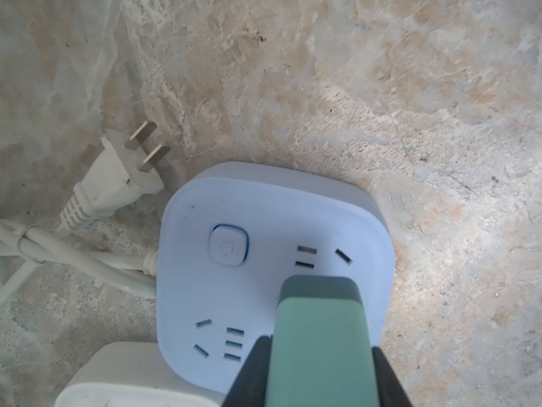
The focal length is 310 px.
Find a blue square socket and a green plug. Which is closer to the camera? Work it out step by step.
Blue square socket: pixel (266, 224), depth ≈ 12.3 cm
Green plug: pixel (322, 364), depth ≈ 7.5 cm
Compare the depths: 7.5 < 12.3
Closer to the camera: green plug
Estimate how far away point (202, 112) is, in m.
0.145
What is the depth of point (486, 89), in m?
0.134
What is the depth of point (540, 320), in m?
0.158
